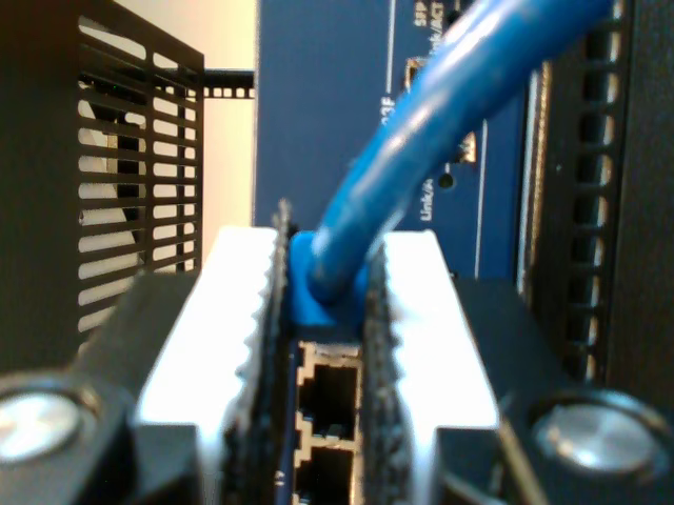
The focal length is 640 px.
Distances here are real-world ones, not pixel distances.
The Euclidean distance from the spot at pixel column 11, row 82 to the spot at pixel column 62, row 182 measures 7 centimetres.
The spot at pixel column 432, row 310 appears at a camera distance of 9 centimetres.
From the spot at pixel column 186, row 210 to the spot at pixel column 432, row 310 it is 56 centimetres.
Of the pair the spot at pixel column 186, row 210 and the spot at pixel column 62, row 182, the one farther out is the spot at pixel column 186, row 210.
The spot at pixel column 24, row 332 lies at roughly 35 centimetres from the camera.
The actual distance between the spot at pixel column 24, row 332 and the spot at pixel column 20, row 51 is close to 15 centimetres.
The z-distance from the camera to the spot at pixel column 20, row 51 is 33 centimetres.
